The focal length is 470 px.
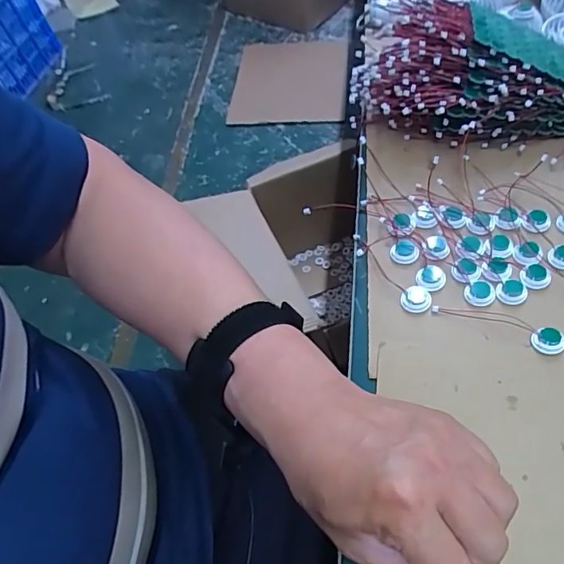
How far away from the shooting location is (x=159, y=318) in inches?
12.49

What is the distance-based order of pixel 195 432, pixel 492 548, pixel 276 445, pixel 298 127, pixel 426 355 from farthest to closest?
pixel 298 127 > pixel 195 432 > pixel 426 355 > pixel 276 445 > pixel 492 548

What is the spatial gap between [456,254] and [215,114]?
1.629 metres

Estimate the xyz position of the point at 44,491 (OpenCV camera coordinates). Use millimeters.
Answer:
(-136, 126, 294)

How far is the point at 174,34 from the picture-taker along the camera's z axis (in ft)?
7.403

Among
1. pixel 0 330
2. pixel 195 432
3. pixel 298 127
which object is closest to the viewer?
pixel 0 330

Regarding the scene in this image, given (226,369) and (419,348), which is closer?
(226,369)

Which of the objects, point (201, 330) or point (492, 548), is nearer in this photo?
point (492, 548)

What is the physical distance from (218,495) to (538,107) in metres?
0.431

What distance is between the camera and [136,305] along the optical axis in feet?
1.079

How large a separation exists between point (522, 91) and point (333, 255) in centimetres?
93.9

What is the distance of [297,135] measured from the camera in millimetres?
1687

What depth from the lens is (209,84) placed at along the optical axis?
1945 millimetres

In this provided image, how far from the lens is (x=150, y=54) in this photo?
2197 mm

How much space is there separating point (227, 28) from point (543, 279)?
2.194 m

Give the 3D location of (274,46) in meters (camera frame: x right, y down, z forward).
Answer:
(0.005, -0.911, 2.099)

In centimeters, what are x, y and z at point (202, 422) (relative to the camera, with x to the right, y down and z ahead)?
(-6.8, 13.1, 43.6)

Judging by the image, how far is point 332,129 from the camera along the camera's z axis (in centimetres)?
168.0

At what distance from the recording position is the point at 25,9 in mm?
2076

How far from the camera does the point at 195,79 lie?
1995mm

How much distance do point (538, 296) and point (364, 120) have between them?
0.260 metres

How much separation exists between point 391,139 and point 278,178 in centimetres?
76.6

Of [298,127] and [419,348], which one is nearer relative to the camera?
[419,348]
